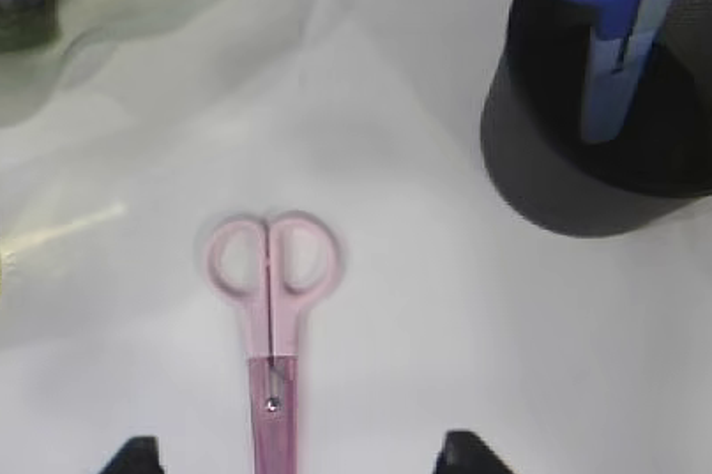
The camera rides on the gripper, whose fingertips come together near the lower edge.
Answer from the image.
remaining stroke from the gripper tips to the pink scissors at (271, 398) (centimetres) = 18.2
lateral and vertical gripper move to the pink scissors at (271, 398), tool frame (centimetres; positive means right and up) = -0.6, -10.6
